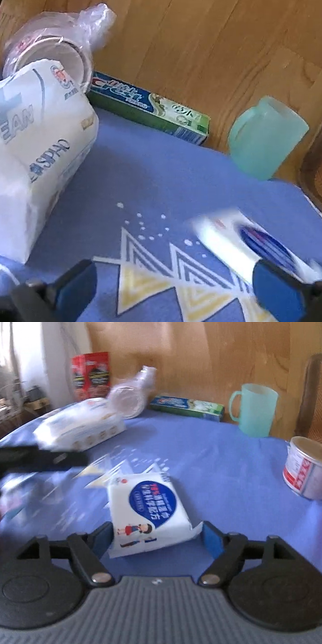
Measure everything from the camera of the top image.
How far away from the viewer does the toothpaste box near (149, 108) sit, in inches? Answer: 17.6in
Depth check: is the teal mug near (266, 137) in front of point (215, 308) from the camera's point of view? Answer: no
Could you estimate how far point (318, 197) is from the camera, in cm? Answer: 50.4cm
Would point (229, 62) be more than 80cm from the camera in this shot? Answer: no
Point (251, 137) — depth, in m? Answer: 0.443m
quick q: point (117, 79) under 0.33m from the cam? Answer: no
